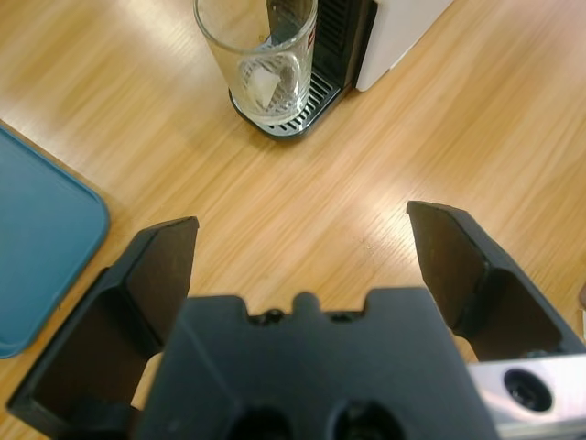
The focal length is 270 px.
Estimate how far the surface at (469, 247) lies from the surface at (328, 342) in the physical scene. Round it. 6 cm
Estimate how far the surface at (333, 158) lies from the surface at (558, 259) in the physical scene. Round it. 23 cm
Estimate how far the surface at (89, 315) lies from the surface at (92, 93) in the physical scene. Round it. 30 cm
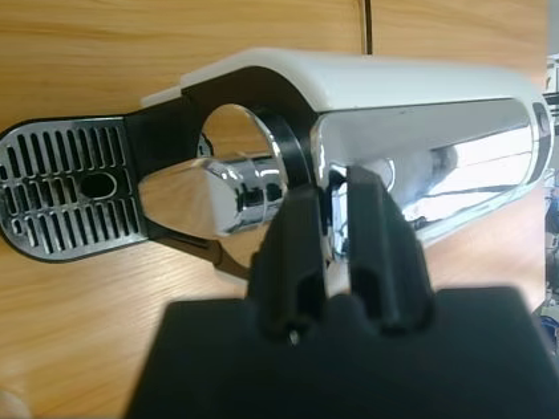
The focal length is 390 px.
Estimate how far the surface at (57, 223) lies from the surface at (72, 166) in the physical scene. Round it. 3 cm
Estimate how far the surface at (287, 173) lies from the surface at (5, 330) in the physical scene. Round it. 23 cm
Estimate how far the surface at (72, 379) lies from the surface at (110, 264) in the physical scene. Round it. 8 cm
